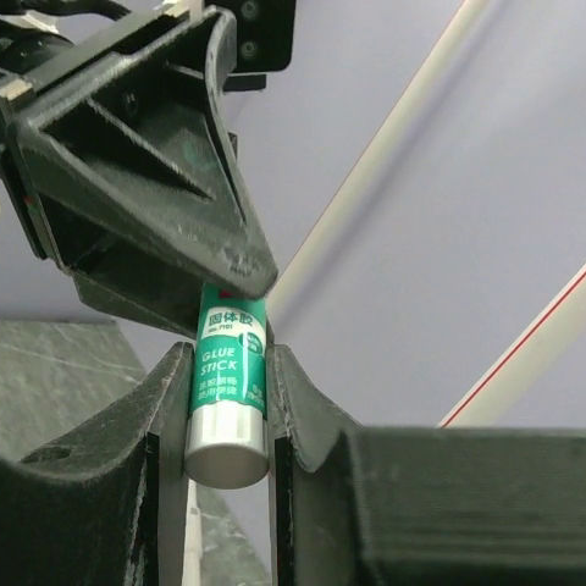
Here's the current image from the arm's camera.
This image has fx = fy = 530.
From fingertips to the green glue stick, what's the distance? 27 millimeters
